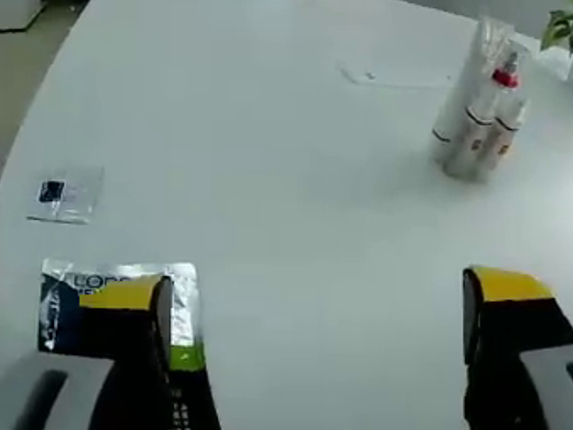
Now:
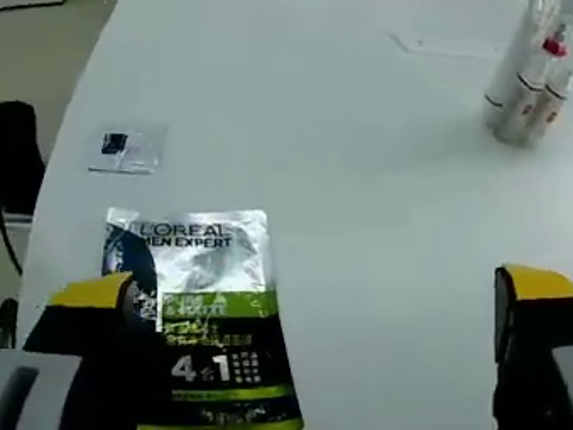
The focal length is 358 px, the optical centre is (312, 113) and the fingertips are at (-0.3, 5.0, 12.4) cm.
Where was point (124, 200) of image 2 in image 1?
[59, 250]
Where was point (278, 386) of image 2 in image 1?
out of view
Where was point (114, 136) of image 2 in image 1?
[51, 184]
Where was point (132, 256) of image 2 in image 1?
[67, 307]
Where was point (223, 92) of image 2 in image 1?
[161, 135]
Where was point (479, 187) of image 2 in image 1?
[426, 224]
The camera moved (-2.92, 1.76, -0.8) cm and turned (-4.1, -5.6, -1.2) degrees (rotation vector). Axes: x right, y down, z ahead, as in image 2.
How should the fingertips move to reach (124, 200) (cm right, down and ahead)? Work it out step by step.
Match in image 1: (59, 250)
Lens distortion: too large to triangulate
Depth ≈ 23.7 cm
Right of the camera ≈ -14.1 cm
Down from the camera ≈ 6.5 cm
From the fingertips = (right, down, depth) - fingertips = (-14.1, 6.5, 23.7) - (-0.3, 5.0, 12.4) = (-13.8, 1.5, 11.3) cm
If I closed now, would that point be between the fingertips? no
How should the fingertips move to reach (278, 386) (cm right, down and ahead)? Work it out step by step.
Match in image 1: out of view, so can't triangulate
Depth ≈ 15.9 cm
Right of the camera ≈ -1.9 cm
Down from the camera ≈ 15.4 cm
From the fingertips = (right, down, depth) - fingertips = (-1.9, 15.4, 15.9) - (-0.3, 5.0, 12.4) = (-1.6, 10.4, 3.5) cm
If I closed now, would that point be between the fingertips? no
